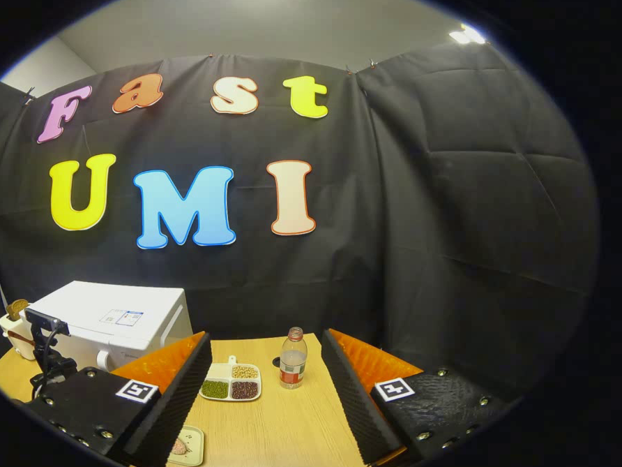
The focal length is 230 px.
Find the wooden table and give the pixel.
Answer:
(279, 432)

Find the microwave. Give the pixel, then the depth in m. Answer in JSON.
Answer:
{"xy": [111, 320], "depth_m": 0.278}

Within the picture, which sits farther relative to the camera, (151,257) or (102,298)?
(151,257)

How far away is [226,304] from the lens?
27.10 inches

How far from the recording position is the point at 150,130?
0.536m

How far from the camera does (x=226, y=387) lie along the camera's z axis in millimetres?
409

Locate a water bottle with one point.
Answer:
(293,359)

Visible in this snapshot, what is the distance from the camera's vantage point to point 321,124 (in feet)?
2.490

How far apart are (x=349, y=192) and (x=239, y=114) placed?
0.498 meters

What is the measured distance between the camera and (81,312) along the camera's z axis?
0.845ft

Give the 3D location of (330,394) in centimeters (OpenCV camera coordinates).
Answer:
(7.5, 45.0, 42.2)

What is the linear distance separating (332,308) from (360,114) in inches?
33.38

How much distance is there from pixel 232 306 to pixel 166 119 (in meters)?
0.788

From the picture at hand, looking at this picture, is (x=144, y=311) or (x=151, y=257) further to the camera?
(x=151, y=257)

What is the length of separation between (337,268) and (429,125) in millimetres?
645

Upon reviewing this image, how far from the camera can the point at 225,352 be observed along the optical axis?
0.568 m

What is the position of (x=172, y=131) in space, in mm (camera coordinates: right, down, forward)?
(-443, -404, 573)

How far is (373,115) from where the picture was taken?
2.365ft

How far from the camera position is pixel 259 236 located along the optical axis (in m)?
0.715
